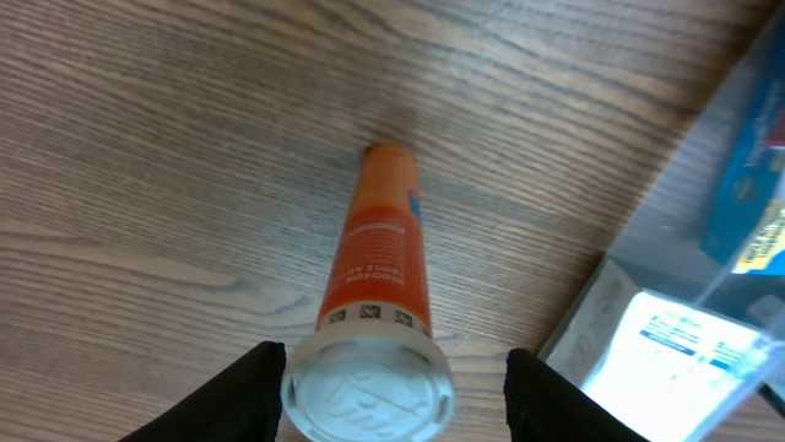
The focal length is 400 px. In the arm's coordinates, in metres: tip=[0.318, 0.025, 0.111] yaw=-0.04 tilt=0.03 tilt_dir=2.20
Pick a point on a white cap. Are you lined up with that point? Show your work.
White cap: pixel (366, 386)
Spot straight below the gripper: (390, 363)
Error right in the picture ≈ -0.004 m
Error up in the picture ≈ 0.008 m (as if seen from straight overhead; perspective puts the point's pixel below the landing spot)
Picture right, in the arm's axes = (cos(yaw), sin(yaw)) = (cos(-0.04), sin(-0.04)) = (0.999, -0.040)
Picture up, in the arm's axes = (-sin(yaw), cos(yaw)) = (0.040, 0.999)
Move = error right × picture right + error up × picture up = -0.004 × (0.999, -0.040) + 0.008 × (0.040, 0.999) = (-0.004, 0.008) m
New position = tip + move = (0.318, 0.025) + (-0.004, 0.008) = (0.314, 0.033) m
Length of the move = √((-0.004)² + 0.008²) = 0.009 m
Lined up (within 0.02 m)? 0.009 < 0.02, so yes
